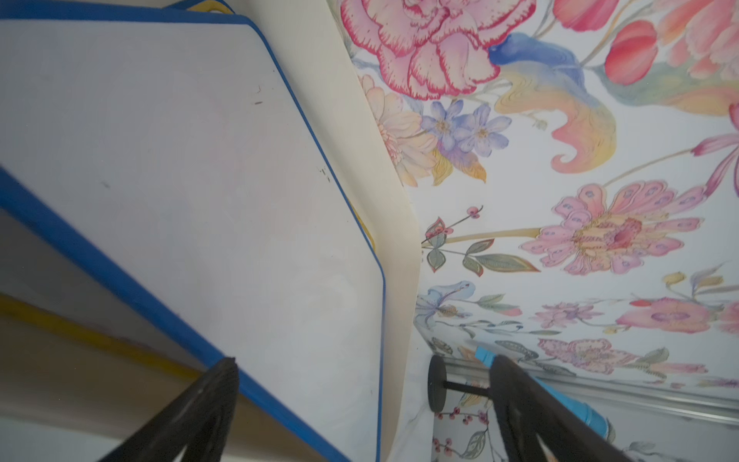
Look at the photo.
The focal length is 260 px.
how much further forward from fingertips to the blue-framed whiteboard seen at (201, 169)
Measure in metres. Digits only.
0.098
In the wrist camera image, does the gripper need to move up or down to point straight at the blue-framed whiteboard seen at (201, 169)?
up
Align with the blue-framed whiteboard seen at (201, 169): left or right?
left
